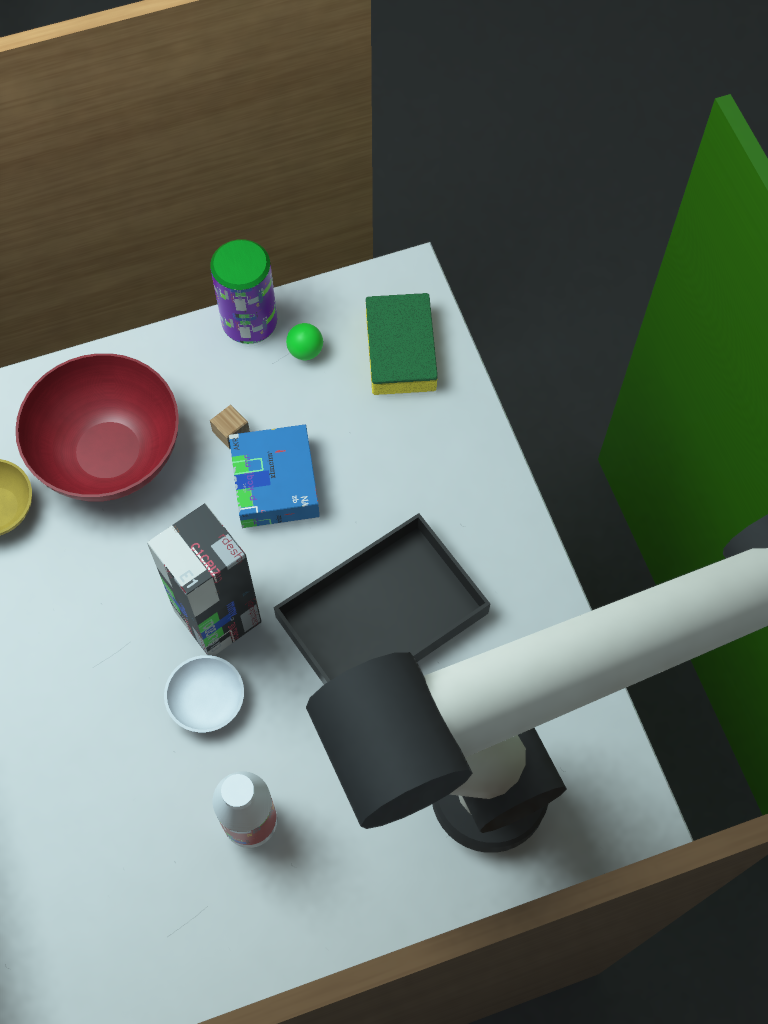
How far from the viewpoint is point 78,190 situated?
1749 mm

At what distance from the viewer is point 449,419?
1572 millimetres

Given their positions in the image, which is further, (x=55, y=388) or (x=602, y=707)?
(x=55, y=388)

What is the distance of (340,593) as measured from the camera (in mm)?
1482

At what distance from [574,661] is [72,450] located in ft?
2.356

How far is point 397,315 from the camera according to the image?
1591 mm

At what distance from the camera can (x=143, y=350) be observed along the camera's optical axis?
1608mm

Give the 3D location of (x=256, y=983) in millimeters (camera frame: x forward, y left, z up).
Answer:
(1321, 122, -453)

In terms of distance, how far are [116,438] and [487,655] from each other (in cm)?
65.9

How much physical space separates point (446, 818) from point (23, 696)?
0.459m

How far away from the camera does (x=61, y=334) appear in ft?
6.598

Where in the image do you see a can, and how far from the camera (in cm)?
(244, 291), 150.8 cm

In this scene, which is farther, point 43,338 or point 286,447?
point 43,338

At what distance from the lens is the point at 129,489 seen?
146.3 cm

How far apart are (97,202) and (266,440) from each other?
48.0cm

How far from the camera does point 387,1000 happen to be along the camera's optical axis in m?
1.199

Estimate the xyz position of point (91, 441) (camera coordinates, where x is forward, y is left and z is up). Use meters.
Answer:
(1.555, 0.331, 0.080)

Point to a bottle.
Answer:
(245,809)

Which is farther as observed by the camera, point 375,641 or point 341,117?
point 341,117
